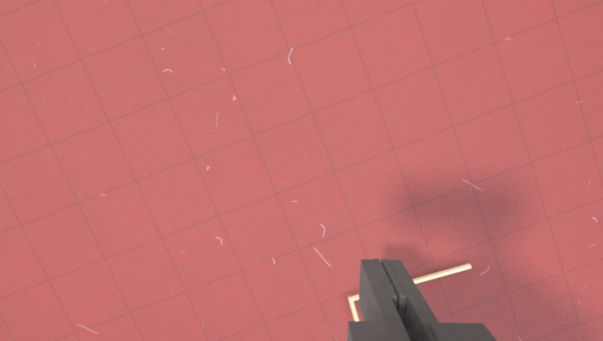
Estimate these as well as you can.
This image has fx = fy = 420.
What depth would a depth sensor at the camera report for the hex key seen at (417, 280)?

0.24 meters

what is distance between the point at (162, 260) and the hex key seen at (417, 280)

0.14 meters

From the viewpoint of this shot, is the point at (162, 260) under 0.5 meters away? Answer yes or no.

Yes

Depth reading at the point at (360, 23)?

0.22 meters

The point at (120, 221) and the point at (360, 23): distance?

0.17 meters

